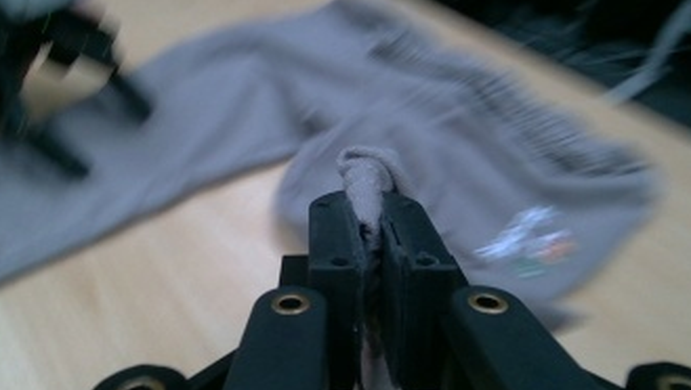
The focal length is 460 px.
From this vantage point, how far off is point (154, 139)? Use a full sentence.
Point (154, 139) sits 13.7in from the camera.
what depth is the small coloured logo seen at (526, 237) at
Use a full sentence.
In camera coordinates, the small coloured logo seen at (526, 237) has a depth of 12.9in.
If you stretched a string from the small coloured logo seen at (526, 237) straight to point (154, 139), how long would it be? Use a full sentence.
Point (154, 139) lies at a distance from the small coloured logo seen at (526, 237) of about 11.3in.
